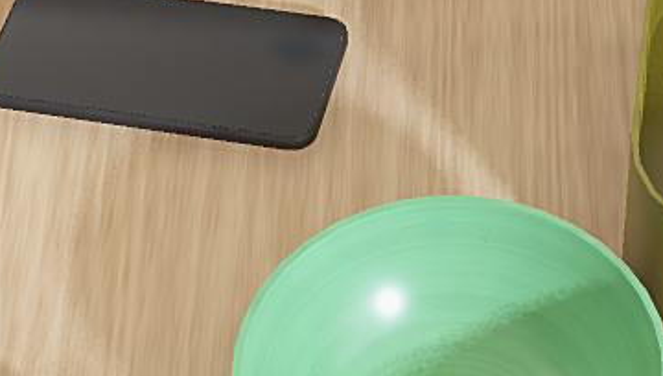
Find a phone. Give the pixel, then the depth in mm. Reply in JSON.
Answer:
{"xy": [166, 63], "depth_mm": 875}

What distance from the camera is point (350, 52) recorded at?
2.897 ft

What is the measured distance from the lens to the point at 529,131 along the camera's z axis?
0.848 m

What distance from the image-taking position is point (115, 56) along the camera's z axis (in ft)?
2.886

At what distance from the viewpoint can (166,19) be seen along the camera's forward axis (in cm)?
89.2
